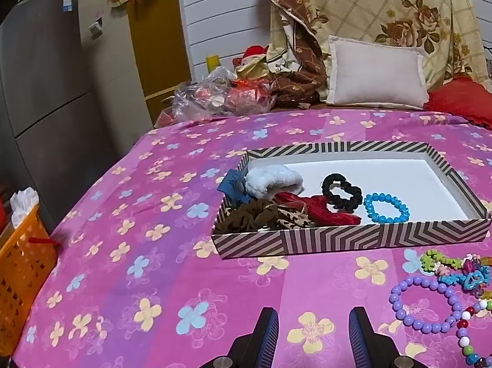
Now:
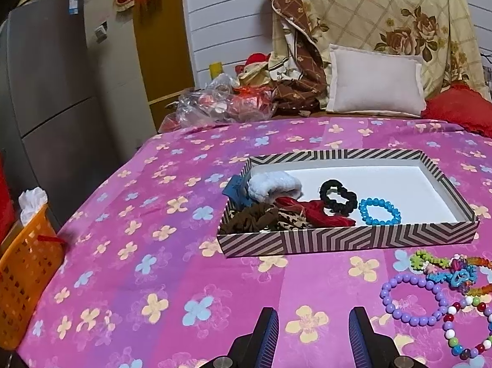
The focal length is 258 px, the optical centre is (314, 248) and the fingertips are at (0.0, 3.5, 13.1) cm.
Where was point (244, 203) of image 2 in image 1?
[241, 199]
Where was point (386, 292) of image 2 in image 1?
[396, 297]
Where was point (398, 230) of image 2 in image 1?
[408, 228]
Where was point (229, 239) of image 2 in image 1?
[225, 240]
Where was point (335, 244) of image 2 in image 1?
[340, 244]
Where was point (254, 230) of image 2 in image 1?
[251, 229]
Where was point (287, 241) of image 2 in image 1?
[287, 240]
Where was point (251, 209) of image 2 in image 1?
[248, 206]
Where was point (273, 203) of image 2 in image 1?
[272, 199]
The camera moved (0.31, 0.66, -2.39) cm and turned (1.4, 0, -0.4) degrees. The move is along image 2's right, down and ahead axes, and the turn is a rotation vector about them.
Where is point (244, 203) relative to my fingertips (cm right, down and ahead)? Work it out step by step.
Same point in image 1: (241, 199)
Lens distortion: small
Corrected for the turn = (241, 199) rotated by (-1.4, 0, 0.4) degrees = (242, 205)
Parallax in x = 242 - 244 = -2 px, too small to triangulate
Depth ~ 35.0 cm
Right of the camera ~ -9.8 cm
Down from the camera ~ -6.3 cm
Offset = (right, down, depth) - fingertips = (-9.8, -6.3, 35.0) - (0.0, 3.5, 13.1) = (-9.8, -9.8, 21.9) cm
Between the fingers? no
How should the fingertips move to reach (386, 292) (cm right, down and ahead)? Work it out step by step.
Same point in image 1: (396, 297)
Lens distortion: small
Corrected for the turn = (396, 297) rotated by (-1.4, 0, 0.4) degrees = (396, 304)
Parallax in y = 304 - 292 = 12 px
Pixels from centre = 304 - 248 = 56 px
Depth = (focal length * move down - pixels from centre * move ahead) / parallax = (258 * 0.66 - 56 * (-2.39)) / 12 = (170.28 - (-133.84)) / 12 = 304.12 / 12 = 25.3 cm
Right of the camera ~ 7.3 cm
Down from the camera ~ 4.5 cm
Offset = (right, down, depth) - fingertips = (7.3, 4.5, 25.3) - (0.0, 3.5, 13.1) = (7.3, 1.0, 12.2) cm
Between the fingers? no
